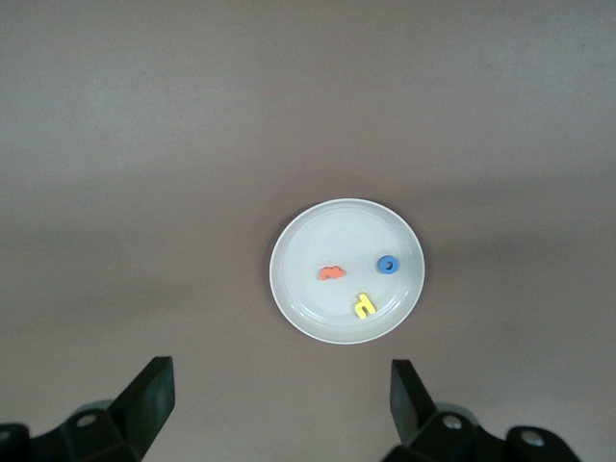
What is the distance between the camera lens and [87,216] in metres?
0.49

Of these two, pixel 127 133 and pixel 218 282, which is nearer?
pixel 127 133

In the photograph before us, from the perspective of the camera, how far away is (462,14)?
41.8 cm

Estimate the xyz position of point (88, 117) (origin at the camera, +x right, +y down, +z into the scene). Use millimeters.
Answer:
(-273, -141, 454)

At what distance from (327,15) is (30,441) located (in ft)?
1.48

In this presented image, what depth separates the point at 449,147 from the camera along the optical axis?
17.92 inches

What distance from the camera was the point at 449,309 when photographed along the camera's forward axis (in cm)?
51.0

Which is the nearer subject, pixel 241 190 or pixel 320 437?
pixel 241 190

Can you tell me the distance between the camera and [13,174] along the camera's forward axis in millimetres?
472

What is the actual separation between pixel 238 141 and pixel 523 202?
0.37m

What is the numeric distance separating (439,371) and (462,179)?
0.901 feet

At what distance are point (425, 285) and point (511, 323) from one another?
0.14m

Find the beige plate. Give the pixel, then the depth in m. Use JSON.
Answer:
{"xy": [297, 288], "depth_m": 0.501}

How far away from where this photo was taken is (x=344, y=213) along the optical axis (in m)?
0.47

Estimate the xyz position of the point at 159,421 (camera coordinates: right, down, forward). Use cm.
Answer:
(-5.6, 6.9, 13.6)

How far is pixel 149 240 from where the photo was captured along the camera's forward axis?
49.3 centimetres

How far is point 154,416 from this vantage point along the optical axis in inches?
5.17

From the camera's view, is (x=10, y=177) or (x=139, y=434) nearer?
(x=139, y=434)
